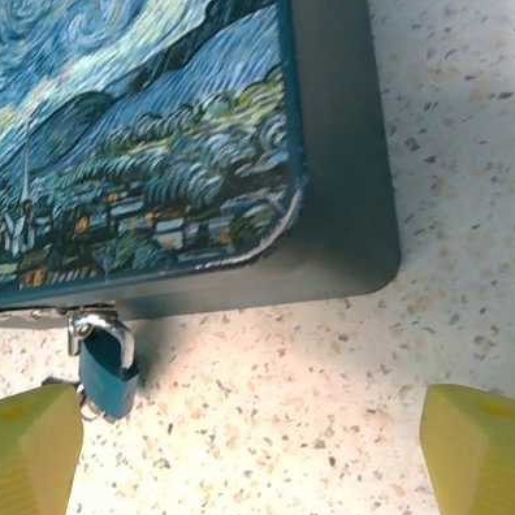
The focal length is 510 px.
The z-distance from the camera to the tin near (85, 100) is 4.7 inches.
The side of the gripper that the tin near (85, 100) is on is the left.
The left-right offset of the small bluish padlock near (107, 373) with respect to the end effector is 1.8 inches to the left.
Measured from the camera, the small bluish padlock near (107, 373) is 6.4 inches away.
Relative to where the jaws point in the wrist view, the tin near (85, 100) is 1.8 inches up.
